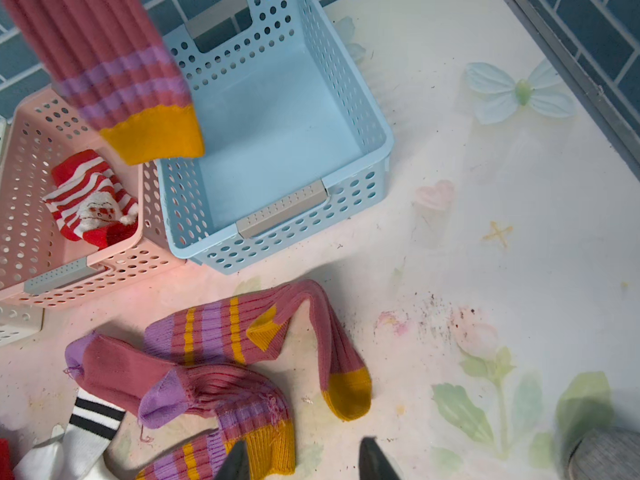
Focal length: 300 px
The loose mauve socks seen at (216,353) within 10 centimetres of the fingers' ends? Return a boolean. False
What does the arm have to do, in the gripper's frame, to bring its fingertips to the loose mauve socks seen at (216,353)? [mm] In the end effector's own frame, reaching the loose mauve socks seen at (216,353) takes a move of 85 millimetres to the left, 121 millimetres down and 188 millimetres forward.
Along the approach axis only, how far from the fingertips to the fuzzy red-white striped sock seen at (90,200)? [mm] The approach-axis offset between the TCP and the fuzzy red-white striped sock seen at (90,200) is 295 millimetres.
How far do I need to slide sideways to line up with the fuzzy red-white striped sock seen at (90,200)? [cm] The off-center distance of the fuzzy red-white striped sock seen at (90,200) from the gripper centerline is 24.7 centimetres to the left.
